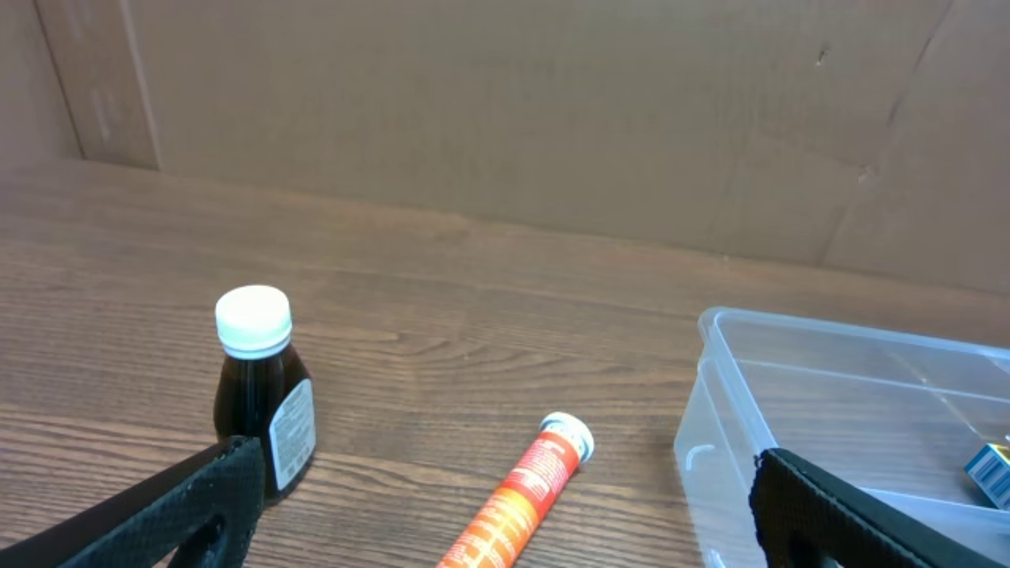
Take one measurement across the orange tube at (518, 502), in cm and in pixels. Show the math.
Real span ≈ 2.8 cm
Edges: (497, 486), (542, 520)
Apparent span = √((542 − 497)² + (520 − 486)²) = 56 px
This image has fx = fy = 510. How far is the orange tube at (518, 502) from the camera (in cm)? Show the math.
Depth = focal length × real span / apparent span = 510 × 2.8 / 56 = 25.5 cm
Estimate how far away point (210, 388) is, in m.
0.322
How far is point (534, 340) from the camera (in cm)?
41.6
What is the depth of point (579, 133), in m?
0.563
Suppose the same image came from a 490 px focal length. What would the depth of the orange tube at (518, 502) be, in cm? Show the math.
Depth = focal length × real span / apparent span = 490 × 2.8 / 56 = 24.5 cm
